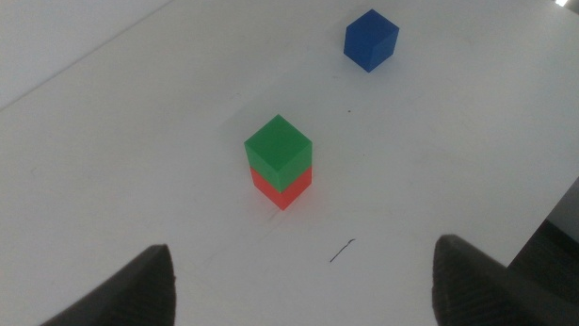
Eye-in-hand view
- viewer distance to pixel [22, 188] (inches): 21.7
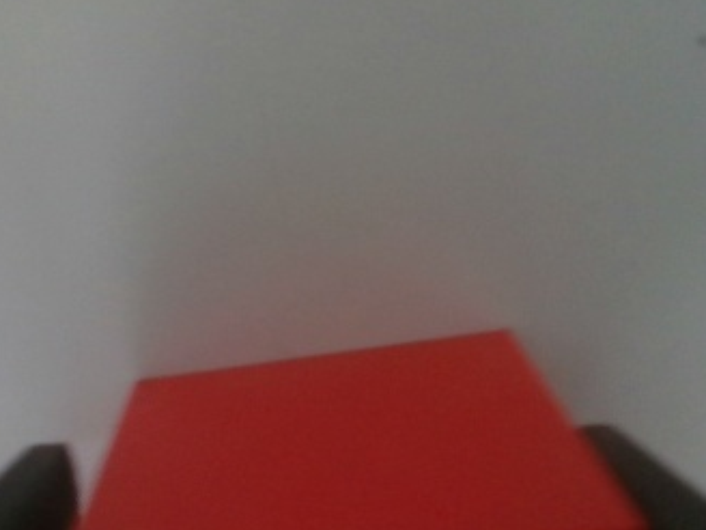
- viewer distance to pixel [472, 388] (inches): 4.8
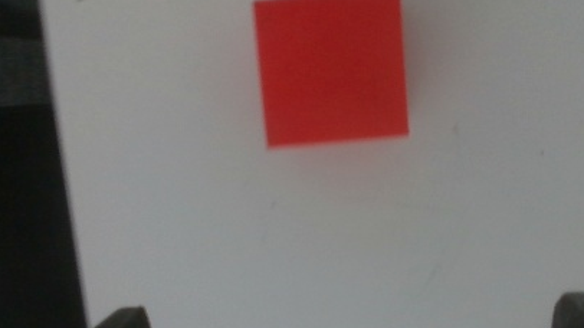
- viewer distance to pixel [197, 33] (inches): 11.0
